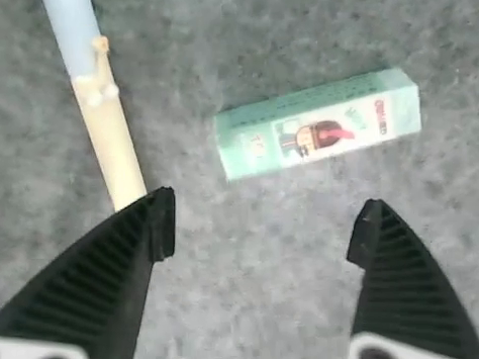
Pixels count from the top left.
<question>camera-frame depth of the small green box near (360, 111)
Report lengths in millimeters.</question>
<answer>The small green box near (360, 111) has a depth from the camera of 136 mm.</answer>
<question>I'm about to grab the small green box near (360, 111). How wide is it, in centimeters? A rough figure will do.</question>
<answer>Width-wise, the small green box near (360, 111) comes in at 2 cm.</answer>
